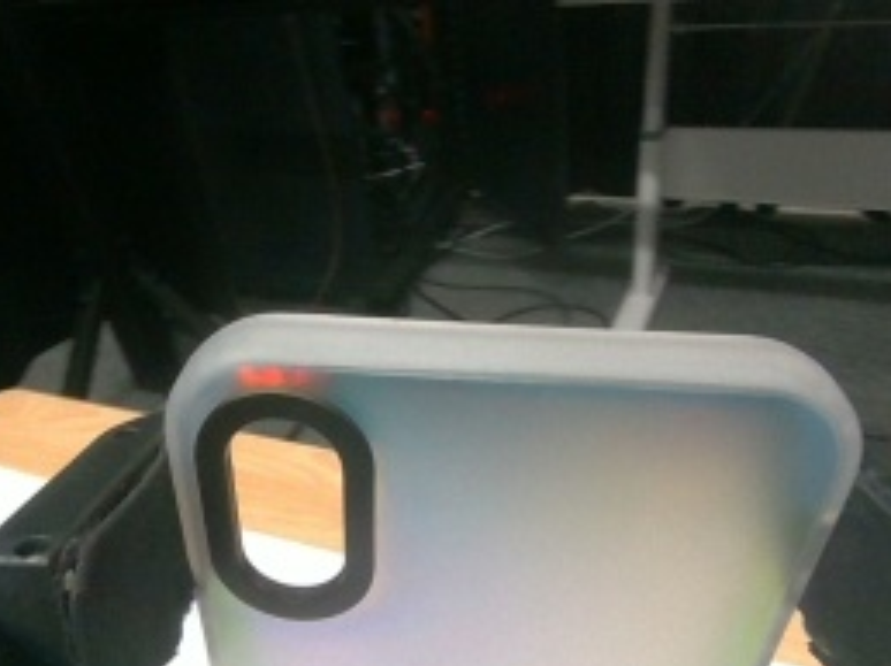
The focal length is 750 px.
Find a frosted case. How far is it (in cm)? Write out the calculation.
Position in the image: (523, 584)
Opposite edges: (195, 571), (813, 571)
Apparent size = 813 - 195 = 618 px
Physical size ≈ 6.5 cm
Depth = focal length · physical size / apparent size = 750 · 6.5 / 618 = 7.9 cm
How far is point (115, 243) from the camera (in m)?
1.484
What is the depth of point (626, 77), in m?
1.765
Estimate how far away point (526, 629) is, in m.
0.083
